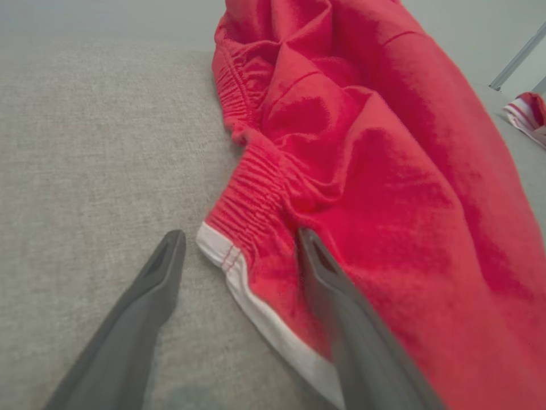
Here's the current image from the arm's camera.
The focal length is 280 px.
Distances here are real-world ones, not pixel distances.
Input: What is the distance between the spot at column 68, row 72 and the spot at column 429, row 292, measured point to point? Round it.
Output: Around 8 inches.
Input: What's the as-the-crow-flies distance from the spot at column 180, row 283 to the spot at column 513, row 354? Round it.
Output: About 4 inches, straight-line.
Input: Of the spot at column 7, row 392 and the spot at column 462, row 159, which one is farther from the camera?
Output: The spot at column 462, row 159 is further.
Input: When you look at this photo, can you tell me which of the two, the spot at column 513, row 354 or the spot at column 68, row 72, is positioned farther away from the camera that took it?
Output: The spot at column 68, row 72.
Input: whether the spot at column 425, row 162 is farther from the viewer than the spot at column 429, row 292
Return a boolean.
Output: true
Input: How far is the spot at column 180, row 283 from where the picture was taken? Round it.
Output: Roughly 3 inches from the viewpoint.
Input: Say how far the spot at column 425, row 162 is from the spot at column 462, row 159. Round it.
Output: About 1 inch apart.
